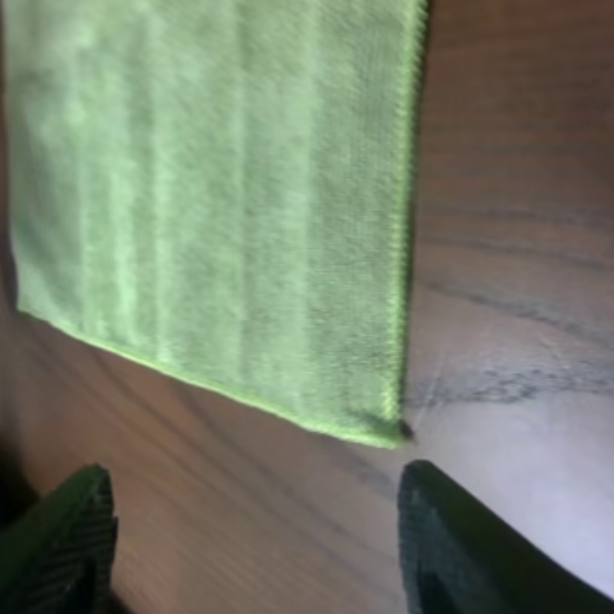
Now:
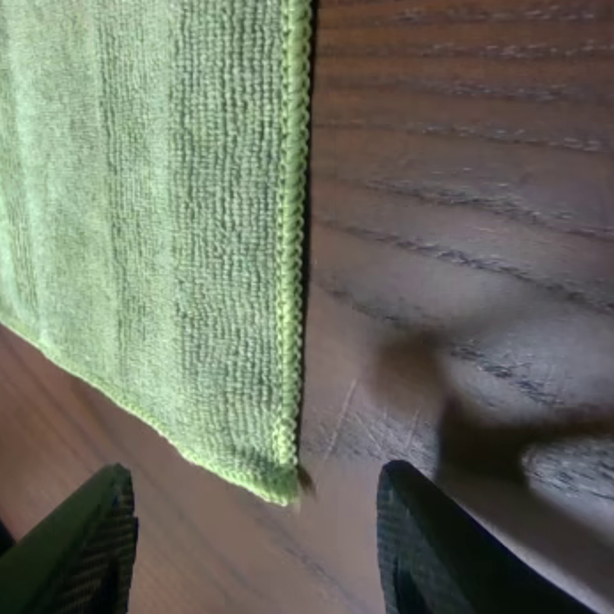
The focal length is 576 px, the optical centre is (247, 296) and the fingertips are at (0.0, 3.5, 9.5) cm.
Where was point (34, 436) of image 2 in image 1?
[132, 455]
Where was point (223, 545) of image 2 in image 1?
[329, 505]
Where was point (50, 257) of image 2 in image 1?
[177, 288]
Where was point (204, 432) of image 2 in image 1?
[327, 399]
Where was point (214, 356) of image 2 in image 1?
[338, 338]
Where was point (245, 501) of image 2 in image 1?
[349, 462]
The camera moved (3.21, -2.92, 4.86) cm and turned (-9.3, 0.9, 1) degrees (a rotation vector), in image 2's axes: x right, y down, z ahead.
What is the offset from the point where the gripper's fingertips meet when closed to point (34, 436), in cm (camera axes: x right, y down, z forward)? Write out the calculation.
In image 1: (132, 455)
Lens distortion: small
Corrected for the turn = (132, 455) rotated by (9.3, -0.9, -1) degrees = (128, 360)
Parallax in x = 128 - 34 = 94 px
Pixels from centre = 128 - 247 = -119 px
Depth = (focal length * move right - pixels from centre * move ahead) / parallax = (576 * 3.21 - (-119) * 4.86) / 94 = (1848.96 - (-578.34)) / 94 = 2427.3 / 94 = 25.8 cm
Right of the camera = (x - centre x) * depth / focal length = (34 - 247) * 25.8 / 576 = -9.5 cm
Down from the camera = (y - centre y) * depth / focal length = (436 - 296) * 25.8 / 576 = 6.3 cm
Offset = (right, down, depth) - fingertips = (-9.5, 6.3, 25.8) - (0.0, 3.5, 9.5) = (-9.5, 2.8, 16.3) cm
Between the fingers? no
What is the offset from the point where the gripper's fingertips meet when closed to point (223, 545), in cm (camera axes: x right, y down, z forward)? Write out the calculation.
In image 1: (329, 505)
Lens distortion: small
Corrected for the turn = (329, 505) rotated by (9.3, -0.9, -1) degrees = (319, 403)
Parallax in y = 403 - 545 = -142 px
Pixels from centre = 403 - 296 = 107 px
Depth = (focal length * move down - pixels from centre * move ahead) / parallax = (576 * (-2.92) - 107 * 4.86) / (-142) = (-1681.92 - 520.02) / (-142) = -2201.94 / (-142) = 15.5 cm
Right of the camera = (x - centre x) * depth / focal length = (223 - 247) * 15.5 / 576 = -0.6 cm
Down from the camera = (y - centre y) * depth / focal length = (545 - 296) * 15.5 / 576 = 6.7 cm
Offset = (right, down, depth) - fingertips = (-0.6, 6.7, 15.5) - (0.0, 3.5, 9.5) = (-0.6, 3.2, 6.0) cm
Between the fingers? no
